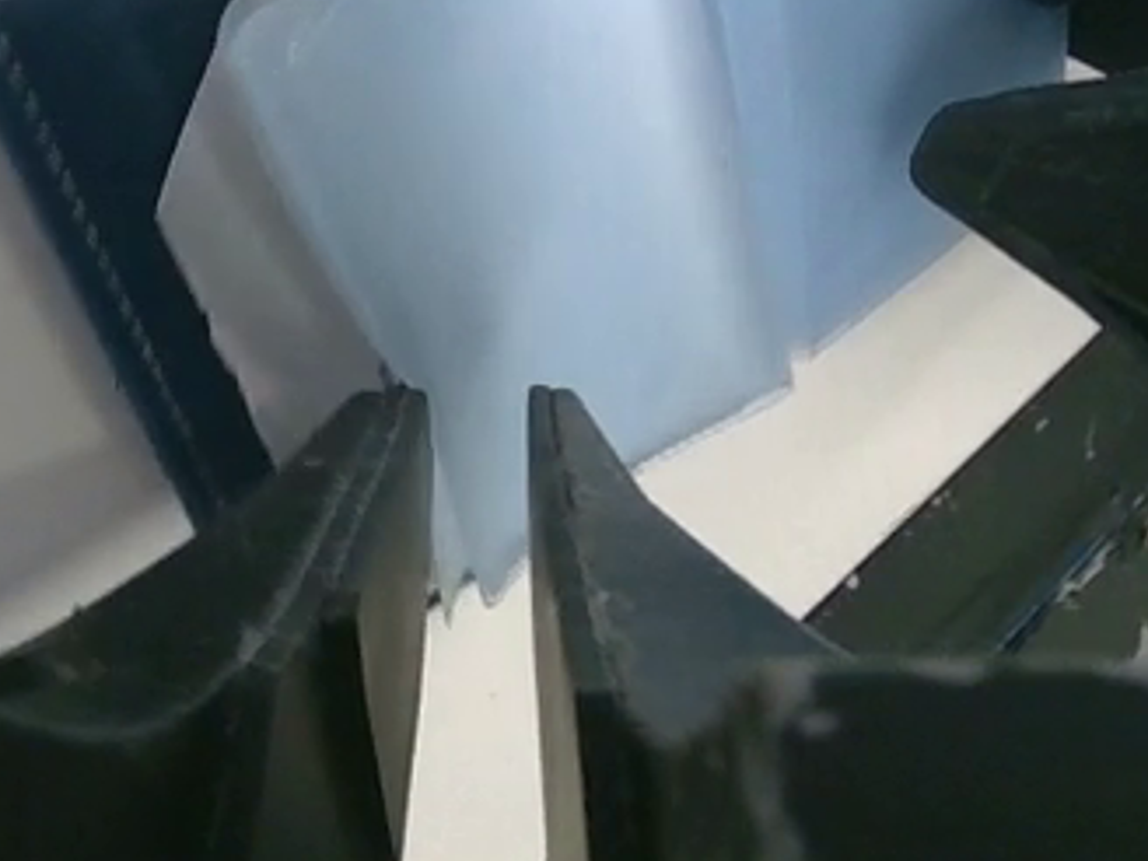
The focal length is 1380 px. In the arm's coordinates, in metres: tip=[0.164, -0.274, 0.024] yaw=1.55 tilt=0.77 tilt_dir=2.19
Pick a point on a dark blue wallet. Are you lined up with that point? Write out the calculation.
Dark blue wallet: pixel (78, 12)
Spot straight below the gripper: (428, 363)
Error right in the picture ≈ -0.033 m
Error up in the picture ≈ 0.047 m
Picture right, in the arm's axes = (cos(yaw), sin(yaw)) = (cos(1.55), sin(1.55)) = (0.021, 1.000)
Picture up, in the arm's axes = (-sin(yaw), cos(yaw)) = (-1.000, 0.021)
Move = error right × picture right + error up × picture up = -0.033 × (0.021, 1.000) + 0.047 × (-1.000, 0.021) = (-0.048, -0.032) m
Target = tip + move = (0.164, -0.274) + (-0.048, -0.032) = (0.116, -0.306) m
Distance to move = √((-0.048)² + (-0.032)²) = 0.058 m
Lined up (within 0.02 m)? 0.058 ≥ 0.02, so no
